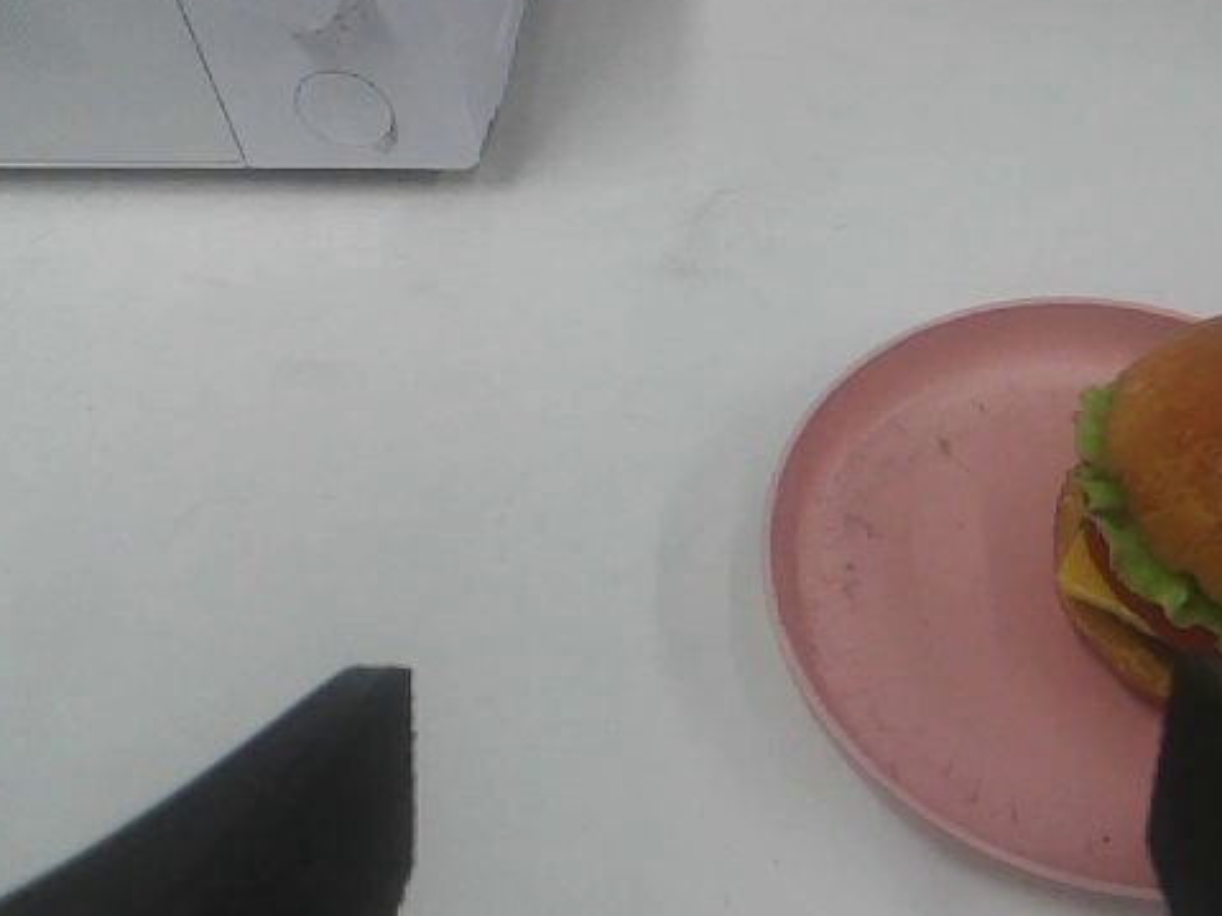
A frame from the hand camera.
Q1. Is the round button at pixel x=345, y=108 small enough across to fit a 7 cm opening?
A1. Yes.

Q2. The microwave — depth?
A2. 44.1 cm.

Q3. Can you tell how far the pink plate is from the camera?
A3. 38.1 cm.

